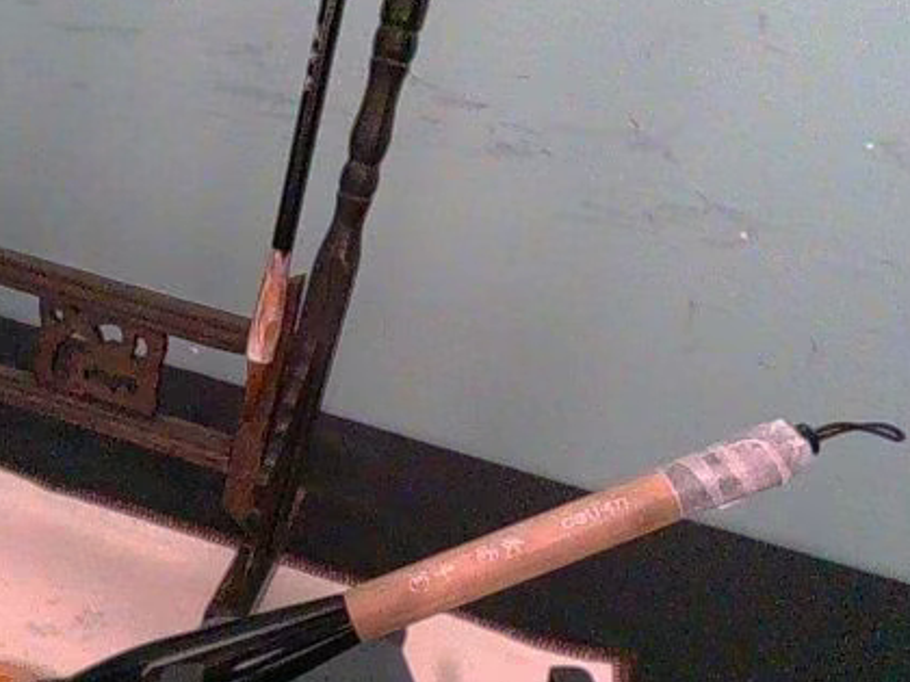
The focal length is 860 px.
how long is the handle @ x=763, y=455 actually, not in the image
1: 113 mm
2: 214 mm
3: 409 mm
1
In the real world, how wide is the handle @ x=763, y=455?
13 mm
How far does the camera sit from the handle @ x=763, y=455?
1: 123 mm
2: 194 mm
2
